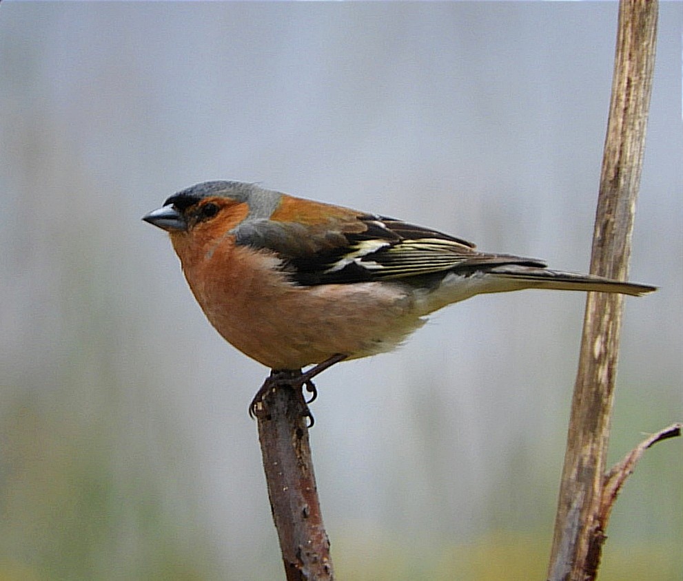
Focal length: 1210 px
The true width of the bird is 5.3 centimetres.
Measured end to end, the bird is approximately 14.6 centimetres.
